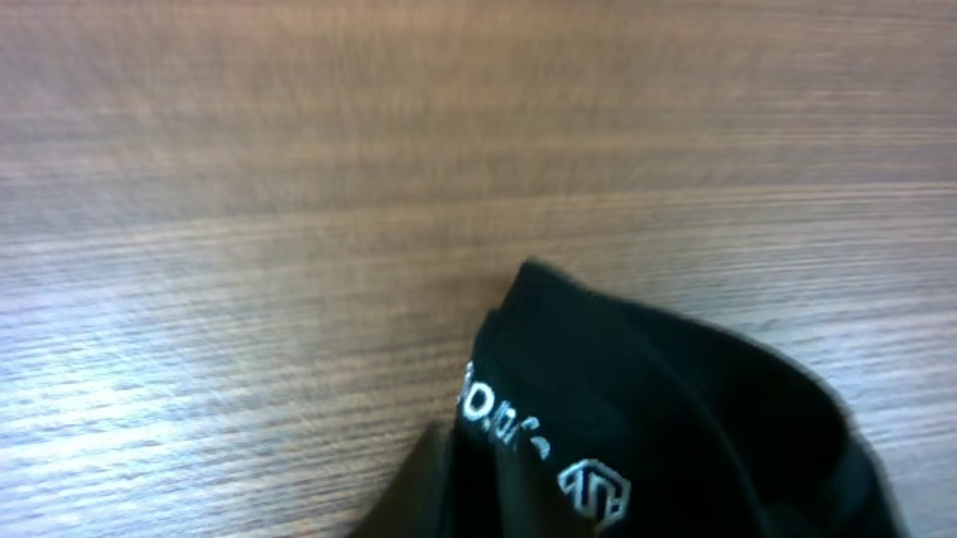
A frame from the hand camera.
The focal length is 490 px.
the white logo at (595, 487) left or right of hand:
right
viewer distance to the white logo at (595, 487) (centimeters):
11
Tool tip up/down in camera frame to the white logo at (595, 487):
down
